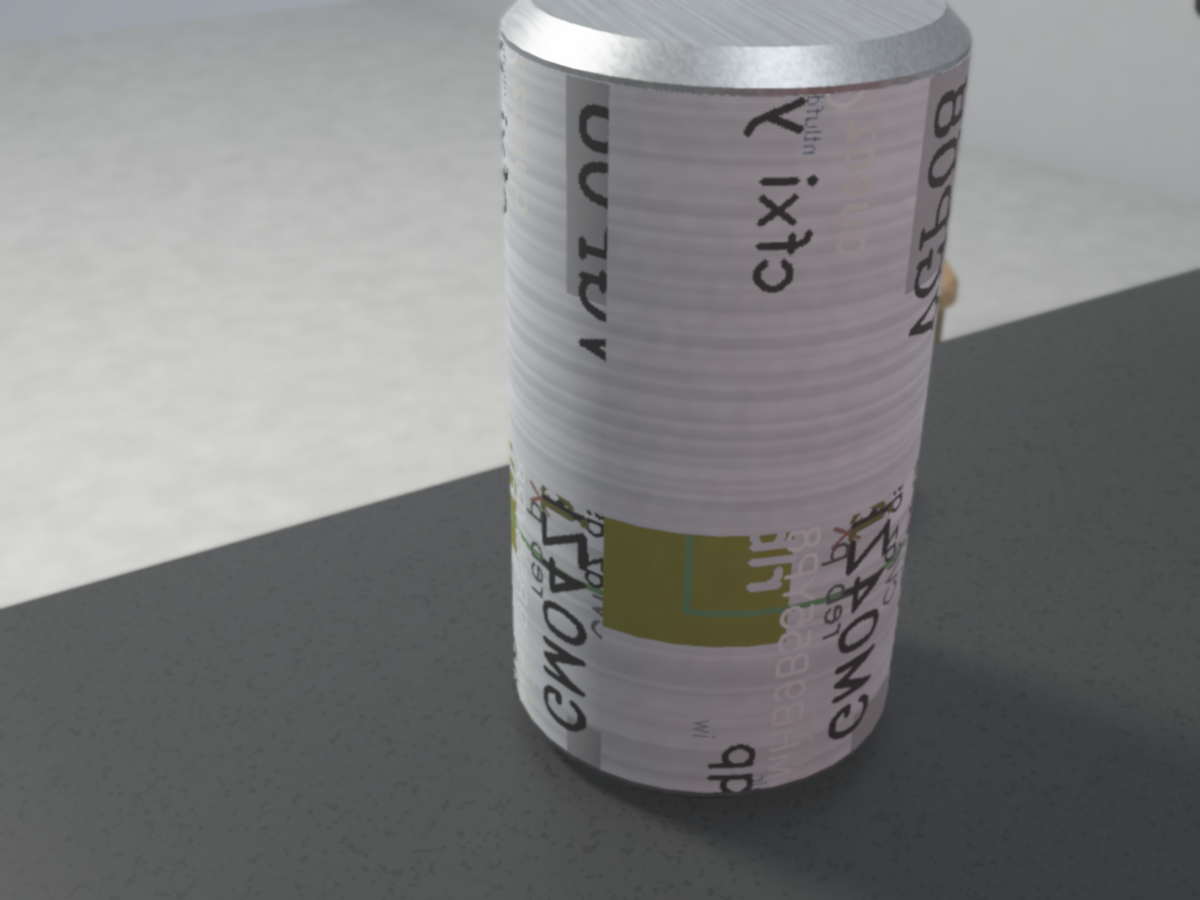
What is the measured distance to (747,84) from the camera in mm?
181

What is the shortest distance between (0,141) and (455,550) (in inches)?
136.34

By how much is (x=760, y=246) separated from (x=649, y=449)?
34mm

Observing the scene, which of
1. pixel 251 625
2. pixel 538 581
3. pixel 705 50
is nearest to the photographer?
pixel 705 50

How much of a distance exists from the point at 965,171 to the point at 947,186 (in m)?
3.231

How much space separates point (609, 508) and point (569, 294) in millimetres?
33

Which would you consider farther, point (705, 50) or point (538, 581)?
point (538, 581)

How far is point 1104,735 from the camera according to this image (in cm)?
25.7

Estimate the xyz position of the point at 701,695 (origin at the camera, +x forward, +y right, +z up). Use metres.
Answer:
(0.226, 0.016, -0.038)

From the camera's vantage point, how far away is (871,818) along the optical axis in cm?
23.8

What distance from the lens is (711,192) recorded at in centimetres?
18.8

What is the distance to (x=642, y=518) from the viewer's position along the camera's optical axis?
213 millimetres

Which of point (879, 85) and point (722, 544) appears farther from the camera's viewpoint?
point (722, 544)

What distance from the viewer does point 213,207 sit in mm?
3043

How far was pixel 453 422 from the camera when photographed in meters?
2.240

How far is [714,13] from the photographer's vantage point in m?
0.198

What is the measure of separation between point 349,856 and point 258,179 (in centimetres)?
311.6

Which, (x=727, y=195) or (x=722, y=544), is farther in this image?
(x=722, y=544)

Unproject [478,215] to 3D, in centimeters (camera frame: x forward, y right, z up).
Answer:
(301.8, -24.7, 47.8)

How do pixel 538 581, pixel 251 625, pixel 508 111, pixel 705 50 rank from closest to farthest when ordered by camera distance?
pixel 705 50 < pixel 508 111 < pixel 538 581 < pixel 251 625

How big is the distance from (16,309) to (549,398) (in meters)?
2.590

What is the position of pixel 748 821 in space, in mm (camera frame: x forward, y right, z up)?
(237, 24, -60)

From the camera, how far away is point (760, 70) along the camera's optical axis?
181mm
